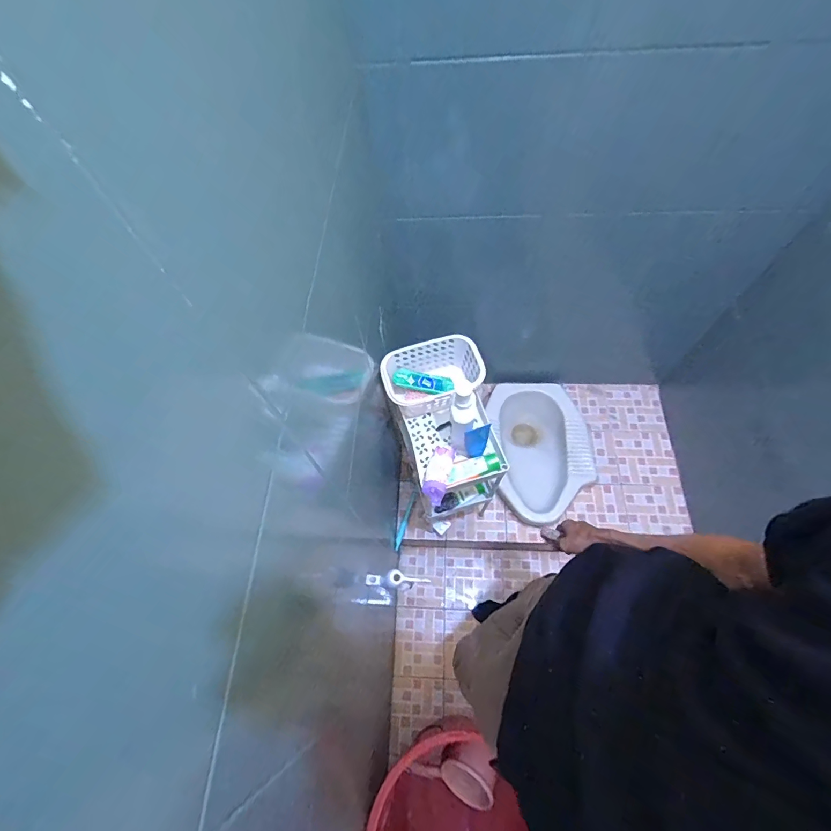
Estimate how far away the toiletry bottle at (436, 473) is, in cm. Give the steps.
Opposite edges: (450, 446), (433, 508)
True size ≈ 14.7 cm
Apparent size = √((450 - 433)² + (508 - 446)²) = 64 px
Focal length ≈ 400 px
Depth = focal length · true size / apparent size = 400 · 14.7 / 64 = 91.9 cm
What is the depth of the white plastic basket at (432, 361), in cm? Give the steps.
Opposite edges: (384, 388), (483, 360)
True size ≈ 25.2 cm
Apparent size = √((483 - 384)² + (388 - 360)²) = 103 px
Depth = focal length · true size / apparent size = 400 · 25.2 / 103 = 97.9 cm
